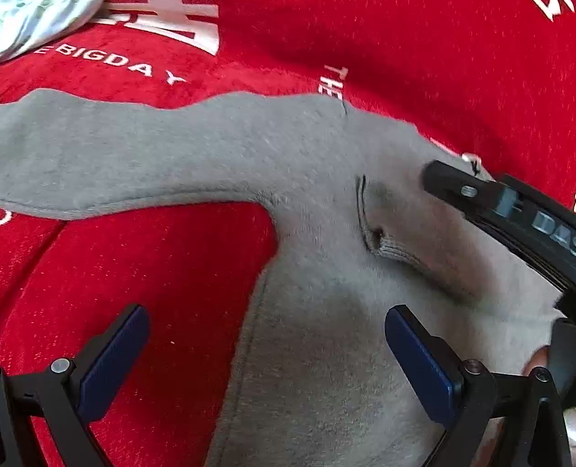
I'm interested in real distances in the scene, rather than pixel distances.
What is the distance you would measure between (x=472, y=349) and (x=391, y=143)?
0.706 feet

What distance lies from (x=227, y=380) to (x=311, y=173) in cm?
15.0

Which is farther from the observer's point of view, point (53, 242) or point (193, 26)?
point (193, 26)

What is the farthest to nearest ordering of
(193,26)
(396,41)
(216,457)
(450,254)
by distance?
(193,26) → (396,41) → (450,254) → (216,457)

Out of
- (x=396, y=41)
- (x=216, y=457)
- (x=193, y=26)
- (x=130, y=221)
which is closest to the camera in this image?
(x=216, y=457)

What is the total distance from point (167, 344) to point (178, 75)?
0.30 m

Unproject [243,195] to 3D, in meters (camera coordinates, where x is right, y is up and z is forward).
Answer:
(-0.028, 0.024, 0.176)

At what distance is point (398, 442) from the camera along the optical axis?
4.76 inches

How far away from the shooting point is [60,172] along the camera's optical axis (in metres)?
0.16

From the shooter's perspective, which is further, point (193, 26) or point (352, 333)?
point (193, 26)

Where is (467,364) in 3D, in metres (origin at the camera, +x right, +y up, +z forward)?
(0.056, -0.041, 0.068)

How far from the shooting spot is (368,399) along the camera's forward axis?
130 mm

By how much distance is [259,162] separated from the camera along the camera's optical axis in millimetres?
198

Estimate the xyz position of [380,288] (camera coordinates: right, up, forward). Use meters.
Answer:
(0.058, -0.035, 0.167)

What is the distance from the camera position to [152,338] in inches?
4.98

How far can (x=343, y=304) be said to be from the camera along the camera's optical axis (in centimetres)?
15.3

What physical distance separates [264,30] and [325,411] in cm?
40.3

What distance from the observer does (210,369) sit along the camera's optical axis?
12.6 centimetres

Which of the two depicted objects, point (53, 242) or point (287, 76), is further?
point (287, 76)

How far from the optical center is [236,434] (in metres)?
0.11

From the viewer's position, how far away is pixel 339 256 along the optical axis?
0.17 m

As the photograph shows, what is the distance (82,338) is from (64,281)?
0.04 metres
